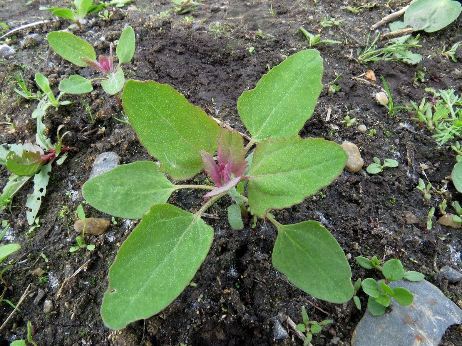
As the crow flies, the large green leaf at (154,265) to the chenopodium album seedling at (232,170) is 0.040 m.
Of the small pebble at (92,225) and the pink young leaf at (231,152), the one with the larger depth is the small pebble.
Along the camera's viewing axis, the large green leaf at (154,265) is 0.094 m out.
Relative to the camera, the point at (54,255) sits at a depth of 0.137 m.
